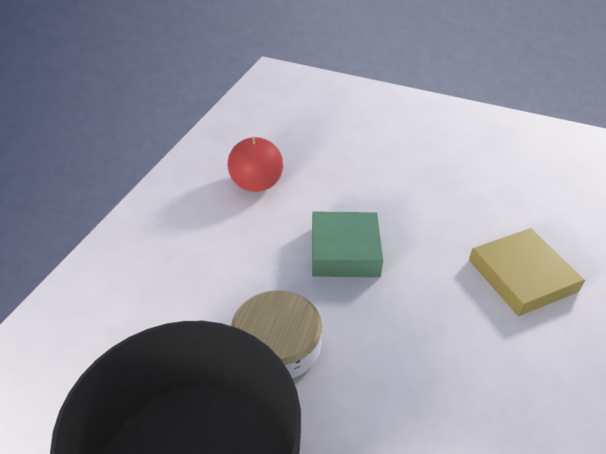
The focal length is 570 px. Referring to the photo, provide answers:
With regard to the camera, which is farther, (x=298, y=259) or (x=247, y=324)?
(x=298, y=259)

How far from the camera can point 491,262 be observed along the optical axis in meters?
0.601

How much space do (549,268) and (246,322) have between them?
12.70 inches

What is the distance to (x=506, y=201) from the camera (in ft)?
2.304

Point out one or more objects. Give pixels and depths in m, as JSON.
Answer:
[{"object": "box", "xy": [526, 271], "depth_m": 0.593}, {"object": "can", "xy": [283, 327], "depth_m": 0.522}]

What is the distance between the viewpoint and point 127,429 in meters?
0.483

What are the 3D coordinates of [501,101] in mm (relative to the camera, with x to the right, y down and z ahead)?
(771, -489, 2198)

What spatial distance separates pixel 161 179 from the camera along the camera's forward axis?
0.728 meters

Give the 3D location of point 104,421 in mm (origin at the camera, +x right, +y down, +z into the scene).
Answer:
(-161, 157, 458)

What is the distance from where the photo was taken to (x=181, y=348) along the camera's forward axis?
0.471 m

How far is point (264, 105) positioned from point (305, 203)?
0.229 metres

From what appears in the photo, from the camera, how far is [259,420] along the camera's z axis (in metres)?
0.490

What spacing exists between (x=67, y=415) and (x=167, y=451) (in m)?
0.100

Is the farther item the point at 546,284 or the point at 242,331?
the point at 546,284

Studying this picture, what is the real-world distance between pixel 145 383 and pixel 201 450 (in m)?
0.073

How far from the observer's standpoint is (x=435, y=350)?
54.6cm

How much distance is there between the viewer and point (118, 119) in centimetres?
209.1

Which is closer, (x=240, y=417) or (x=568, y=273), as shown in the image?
(x=240, y=417)
